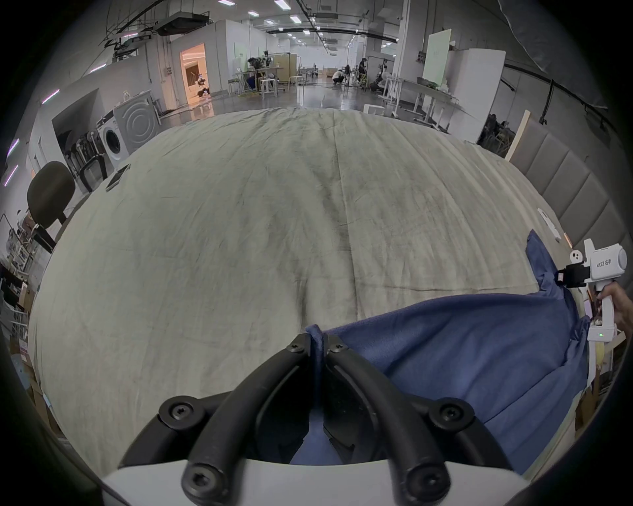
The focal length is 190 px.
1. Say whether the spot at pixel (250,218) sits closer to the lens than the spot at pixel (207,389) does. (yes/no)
No.
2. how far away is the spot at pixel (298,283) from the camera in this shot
17.9 cm.
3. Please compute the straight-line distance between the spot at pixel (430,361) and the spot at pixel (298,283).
13.9 cm.
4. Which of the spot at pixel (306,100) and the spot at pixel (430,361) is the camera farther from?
The spot at pixel (306,100).
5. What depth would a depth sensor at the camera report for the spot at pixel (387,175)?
30.5 cm.
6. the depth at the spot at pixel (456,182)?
32.6 cm.
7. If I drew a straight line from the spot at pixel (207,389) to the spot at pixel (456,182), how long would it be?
53.5 cm.
